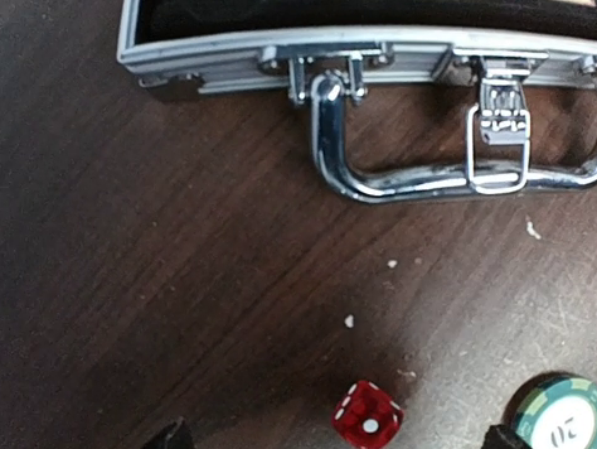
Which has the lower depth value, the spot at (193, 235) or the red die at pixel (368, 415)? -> The red die at pixel (368, 415).
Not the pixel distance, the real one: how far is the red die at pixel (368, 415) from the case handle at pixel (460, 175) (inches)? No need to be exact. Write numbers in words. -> Three inches.
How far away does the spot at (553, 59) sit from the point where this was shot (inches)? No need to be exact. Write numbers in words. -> Four inches.
